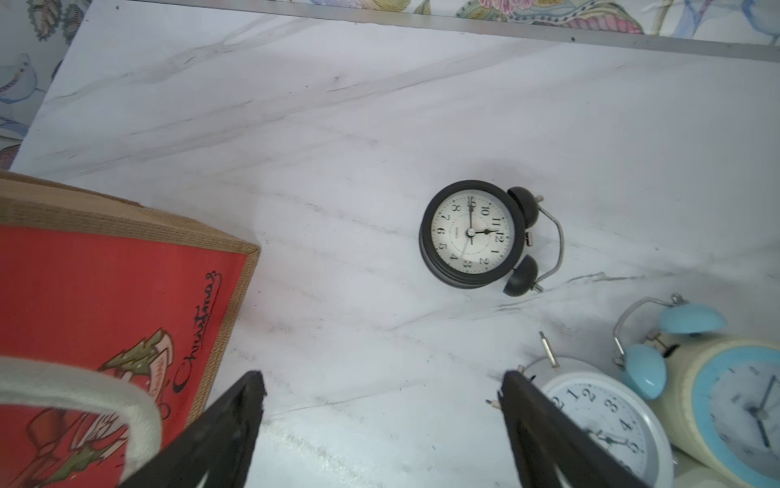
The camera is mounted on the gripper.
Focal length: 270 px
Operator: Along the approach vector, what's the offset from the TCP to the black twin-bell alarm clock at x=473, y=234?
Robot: 13.8cm in the pointing direction.
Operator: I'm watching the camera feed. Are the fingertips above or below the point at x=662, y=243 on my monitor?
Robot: In the picture, the fingertips are below the point at x=662, y=243.
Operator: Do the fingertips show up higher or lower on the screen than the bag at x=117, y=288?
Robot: In the picture, the fingertips appear lower than the bag at x=117, y=288.
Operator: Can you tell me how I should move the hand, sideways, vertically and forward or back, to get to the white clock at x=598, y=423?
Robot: To get to the white clock at x=598, y=423: 15.0cm right, 10.6cm down and 5.3cm forward.
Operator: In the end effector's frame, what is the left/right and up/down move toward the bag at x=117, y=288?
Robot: Aligning the claw with the bag at x=117, y=288 in the gripper frame takes 17.8cm left and 2.4cm down.
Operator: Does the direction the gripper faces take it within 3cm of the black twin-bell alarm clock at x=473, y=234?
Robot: no
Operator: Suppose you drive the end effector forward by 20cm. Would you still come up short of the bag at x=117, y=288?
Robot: no
